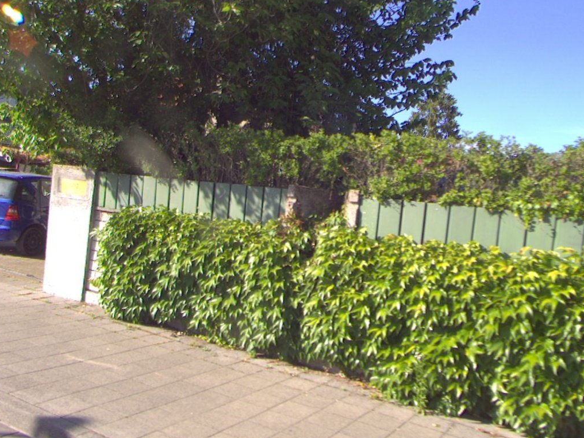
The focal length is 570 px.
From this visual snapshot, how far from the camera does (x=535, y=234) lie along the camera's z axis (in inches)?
184

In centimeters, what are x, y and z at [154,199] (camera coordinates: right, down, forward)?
(-165, -23, 676)

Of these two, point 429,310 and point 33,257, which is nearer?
point 429,310

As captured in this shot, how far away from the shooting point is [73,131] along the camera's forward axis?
23.0ft

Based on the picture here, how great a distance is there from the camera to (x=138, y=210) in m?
6.84

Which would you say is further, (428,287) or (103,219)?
(103,219)

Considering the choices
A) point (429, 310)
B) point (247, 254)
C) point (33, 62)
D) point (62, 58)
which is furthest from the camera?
point (33, 62)

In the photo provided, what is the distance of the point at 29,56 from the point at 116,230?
2329mm

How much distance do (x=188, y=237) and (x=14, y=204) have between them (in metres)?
6.09

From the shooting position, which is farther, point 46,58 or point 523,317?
point 46,58

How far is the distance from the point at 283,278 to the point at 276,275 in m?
0.07

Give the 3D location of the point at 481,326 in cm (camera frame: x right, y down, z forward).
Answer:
(153, 84, 459)

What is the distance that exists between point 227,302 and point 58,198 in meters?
3.10

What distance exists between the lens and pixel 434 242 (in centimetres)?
497

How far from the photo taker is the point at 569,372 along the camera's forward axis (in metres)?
4.21

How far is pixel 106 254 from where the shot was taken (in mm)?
6705

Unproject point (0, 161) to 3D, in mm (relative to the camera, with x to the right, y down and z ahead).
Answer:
(-11667, -2183, 22498)

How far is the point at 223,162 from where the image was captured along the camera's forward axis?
21.2 feet

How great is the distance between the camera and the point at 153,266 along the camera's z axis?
6.47 m

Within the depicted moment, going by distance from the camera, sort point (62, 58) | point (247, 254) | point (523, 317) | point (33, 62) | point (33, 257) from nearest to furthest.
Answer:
point (523, 317), point (247, 254), point (62, 58), point (33, 62), point (33, 257)

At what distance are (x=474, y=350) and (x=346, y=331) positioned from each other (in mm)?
1095

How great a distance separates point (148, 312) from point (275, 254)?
75.7 inches

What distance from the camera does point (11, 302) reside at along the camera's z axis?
6957mm
